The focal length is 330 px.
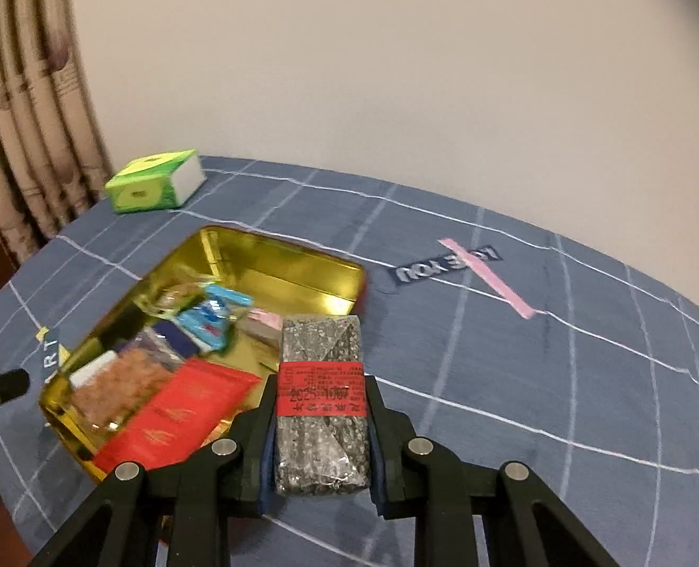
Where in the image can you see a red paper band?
(322, 408)

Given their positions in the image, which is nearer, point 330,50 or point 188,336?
point 188,336

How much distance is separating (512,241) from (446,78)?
218mm

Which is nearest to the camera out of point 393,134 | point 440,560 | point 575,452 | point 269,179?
point 440,560

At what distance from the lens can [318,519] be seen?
16.1cm

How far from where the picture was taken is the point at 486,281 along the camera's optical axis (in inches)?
12.37

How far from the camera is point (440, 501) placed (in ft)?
0.183

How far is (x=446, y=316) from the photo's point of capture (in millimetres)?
281

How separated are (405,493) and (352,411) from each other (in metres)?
0.030

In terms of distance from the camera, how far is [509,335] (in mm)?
265

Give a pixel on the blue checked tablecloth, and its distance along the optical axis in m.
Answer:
[533, 392], 0.224 m

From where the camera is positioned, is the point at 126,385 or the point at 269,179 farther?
the point at 269,179

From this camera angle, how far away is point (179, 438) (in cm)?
14.3

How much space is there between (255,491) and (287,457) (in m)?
0.018

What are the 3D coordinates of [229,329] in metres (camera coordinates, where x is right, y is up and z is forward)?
(-0.101, -0.039, 0.260)

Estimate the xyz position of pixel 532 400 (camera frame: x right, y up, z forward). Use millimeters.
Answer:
(149, -90, 219)

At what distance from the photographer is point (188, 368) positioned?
19.0 centimetres

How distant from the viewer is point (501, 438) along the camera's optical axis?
0.651 feet

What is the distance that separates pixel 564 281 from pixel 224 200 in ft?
1.481
